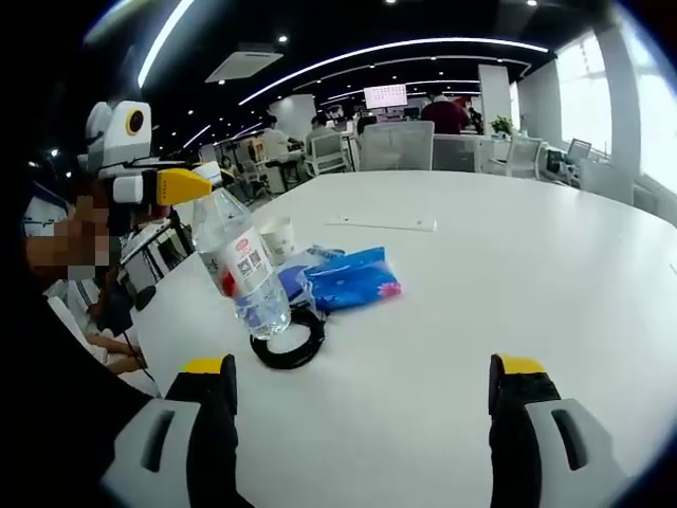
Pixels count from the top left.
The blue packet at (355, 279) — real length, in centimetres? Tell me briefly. From one end to the other, the blue packet at (355, 279) is roughly 13.0 cm.
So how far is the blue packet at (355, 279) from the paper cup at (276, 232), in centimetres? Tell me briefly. Straight-line distance, the blue packet at (355, 279) to the paper cup at (276, 232): 20.6 cm.
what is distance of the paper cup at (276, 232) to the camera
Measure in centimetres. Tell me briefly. The range from the camera to the paper cup at (276, 232) is 43.8 cm.
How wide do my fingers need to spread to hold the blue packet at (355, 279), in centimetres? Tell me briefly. To fit around the blue packet at (355, 279), the fingers should spread 8.1 cm.
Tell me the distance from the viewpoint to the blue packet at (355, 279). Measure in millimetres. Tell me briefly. Seen from the camera, the blue packet at (355, 279) lies at a depth of 346 mm.
